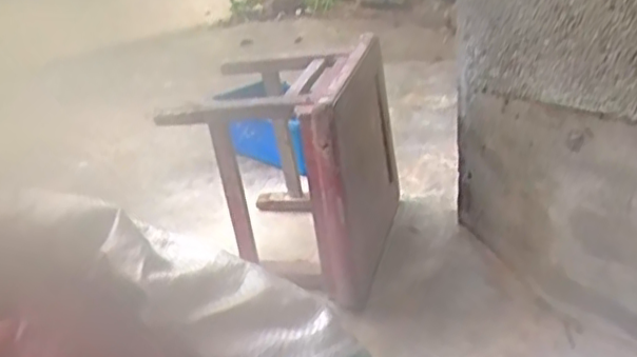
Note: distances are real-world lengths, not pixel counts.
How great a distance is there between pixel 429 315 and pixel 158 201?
0.738 m

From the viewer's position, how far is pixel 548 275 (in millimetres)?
1245

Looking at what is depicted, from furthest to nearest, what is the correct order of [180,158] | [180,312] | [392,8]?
[392,8], [180,158], [180,312]

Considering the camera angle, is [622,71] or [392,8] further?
[392,8]

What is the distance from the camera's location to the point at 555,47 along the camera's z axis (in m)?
1.053

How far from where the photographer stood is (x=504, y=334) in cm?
123.6

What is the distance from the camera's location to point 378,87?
1316 mm

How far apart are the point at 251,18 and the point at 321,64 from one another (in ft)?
5.353

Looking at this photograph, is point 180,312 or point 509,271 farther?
point 509,271

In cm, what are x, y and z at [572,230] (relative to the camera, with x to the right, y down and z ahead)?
(43.9, 8.9, 118.8)

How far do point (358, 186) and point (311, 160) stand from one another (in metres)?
0.131

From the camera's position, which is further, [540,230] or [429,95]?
[429,95]

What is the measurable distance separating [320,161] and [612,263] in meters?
0.529

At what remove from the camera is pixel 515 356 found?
1.200 m

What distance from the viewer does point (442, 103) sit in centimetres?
189.9

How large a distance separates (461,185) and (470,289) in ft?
0.638

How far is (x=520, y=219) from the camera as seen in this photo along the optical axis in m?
1.259

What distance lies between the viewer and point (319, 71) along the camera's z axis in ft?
4.229

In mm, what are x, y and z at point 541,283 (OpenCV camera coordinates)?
(411, 194, 1264)

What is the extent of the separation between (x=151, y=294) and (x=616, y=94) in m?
0.814

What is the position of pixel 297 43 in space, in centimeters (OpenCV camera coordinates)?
(-7.0, -46.2, 237.9)

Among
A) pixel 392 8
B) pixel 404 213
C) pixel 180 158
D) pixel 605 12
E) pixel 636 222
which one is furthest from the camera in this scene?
pixel 392 8

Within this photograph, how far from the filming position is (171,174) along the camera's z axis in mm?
1789
